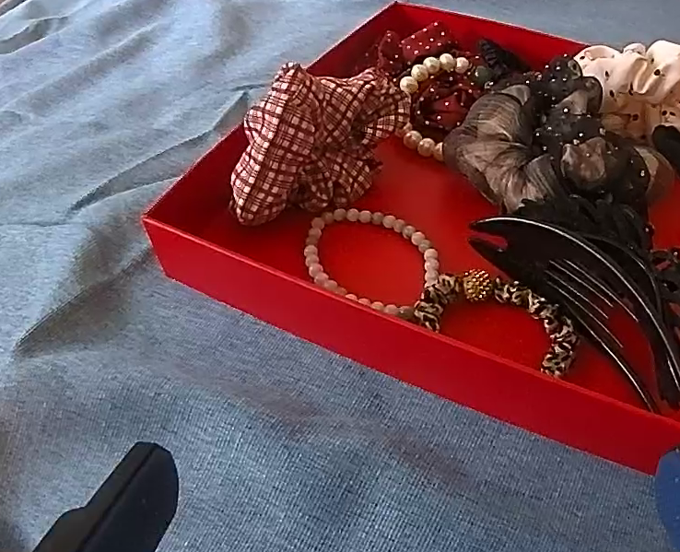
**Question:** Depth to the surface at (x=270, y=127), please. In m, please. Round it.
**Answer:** The estimated depth of the surface at (x=270, y=127) from the camera is 0.22 m.

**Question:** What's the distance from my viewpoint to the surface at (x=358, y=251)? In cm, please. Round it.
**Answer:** The distance between the lens and the surface at (x=358, y=251) is 24 cm.

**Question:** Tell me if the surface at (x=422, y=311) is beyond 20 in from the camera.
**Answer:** nope

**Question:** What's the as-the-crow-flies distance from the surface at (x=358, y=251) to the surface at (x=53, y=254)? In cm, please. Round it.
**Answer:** A straight line from the surface at (x=358, y=251) to the surface at (x=53, y=254) would be 15 cm long.

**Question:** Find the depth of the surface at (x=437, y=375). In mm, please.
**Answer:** The surface at (x=437, y=375) appears at a camera distance of 191 mm.

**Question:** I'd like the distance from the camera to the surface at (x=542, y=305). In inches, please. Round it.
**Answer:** The camera is separated from the surface at (x=542, y=305) by 8 in.

